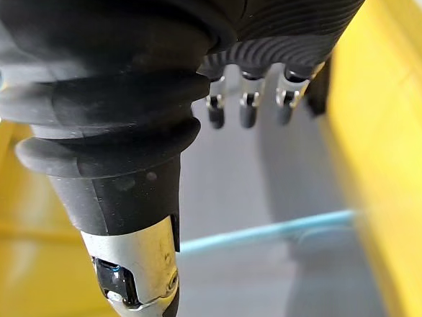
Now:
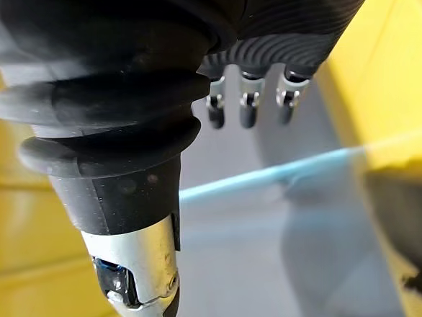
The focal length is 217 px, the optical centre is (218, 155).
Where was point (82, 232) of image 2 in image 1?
on the gripper
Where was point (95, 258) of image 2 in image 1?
on the gripper
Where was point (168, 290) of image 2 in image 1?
on the gripper
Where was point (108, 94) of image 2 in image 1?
on the gripper
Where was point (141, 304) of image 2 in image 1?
on the gripper
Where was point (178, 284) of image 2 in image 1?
on the gripper
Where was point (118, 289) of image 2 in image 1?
on the gripper
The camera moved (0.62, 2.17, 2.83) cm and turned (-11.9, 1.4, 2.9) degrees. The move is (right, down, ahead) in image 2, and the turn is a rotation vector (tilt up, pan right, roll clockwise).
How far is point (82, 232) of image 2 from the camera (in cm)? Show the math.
Same point in image 1: it moves with the camera, so can't triangulate
Estimated depth ≈ 8.4 cm
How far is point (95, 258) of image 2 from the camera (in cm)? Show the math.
Same point in image 1: it moves with the camera, so can't triangulate
Estimated depth ≈ 8.7 cm
